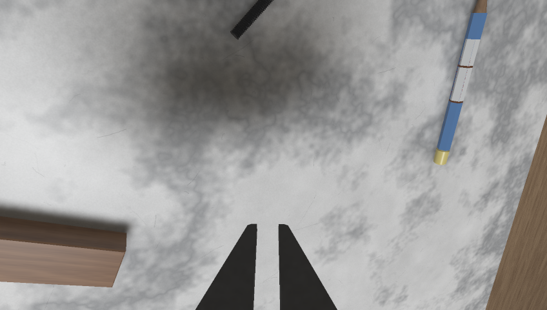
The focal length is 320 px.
If you measured straight from the block @ (x=59, y=254) to the pencil @ (x=461, y=81) with a ruler, what would you get in inches? Number only.
11.1

I need to know if the block @ (x=59, y=254) is closer than 4 inches to the camera. Return a boolean.
false

I need to know: is the pencil @ (x=461, y=81) over 6.8 inches from the camera? Return a boolean.
true

Quick sanity check: the point at (x=375, y=210) more than 30 inches out from the camera? Return a boolean.
false

Please compute the straight-line distance between the point at (x=375, y=210) and the point at (x=48, y=184). In inches, please. Number only.
9.1

Between the point at (x=229, y=62) and the point at (x=141, y=7), which is at greater depth?
point at (x=229, y=62)

Tell me how far into the scene the bolt @ (x=249, y=17) sits, measured from the camera. In inches, please. Number only.
6.4

What distance is the point at (x=108, y=56) from the camera at in inches? Number only.
6.0

